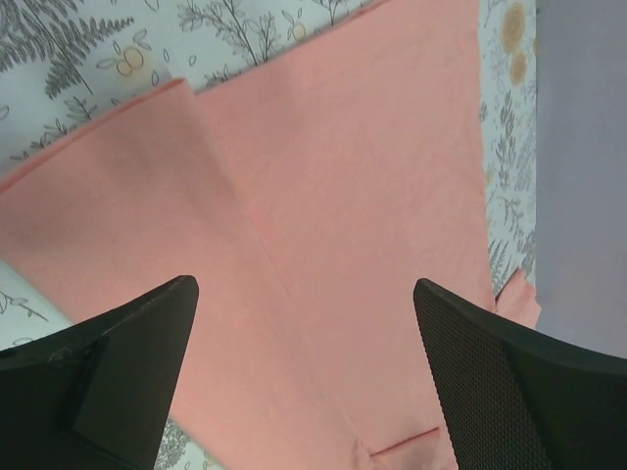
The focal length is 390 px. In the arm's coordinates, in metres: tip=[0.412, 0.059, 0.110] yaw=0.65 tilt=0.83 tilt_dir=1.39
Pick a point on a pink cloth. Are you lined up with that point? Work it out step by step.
Pink cloth: at (338, 195)
Where the gripper would land, going straight down: (200, 225)
Error right in the picture ~ 0.104 m
Error up in the picture ~ 0.003 m
Picture right, in the arm's axes = (cos(yaw), sin(yaw)) = (cos(0.65), sin(0.65)) = (0.796, 0.605)
Picture up, in the arm's axes = (-sin(yaw), cos(yaw)) = (-0.605, 0.796)
Move = error right * picture right + error up * picture up = 0.104 * (0.796, 0.605) + 0.003 * (-0.605, 0.796) = (0.081, 0.065) m
Target = tip + move = (0.412, 0.059) + (0.081, 0.065) = (0.493, 0.124) m
Length of the move = sqrt(0.081**2 + 0.065**2) = 0.104 m
Lined up (within 0.02 m)? 0.104 >= 0.02, so no
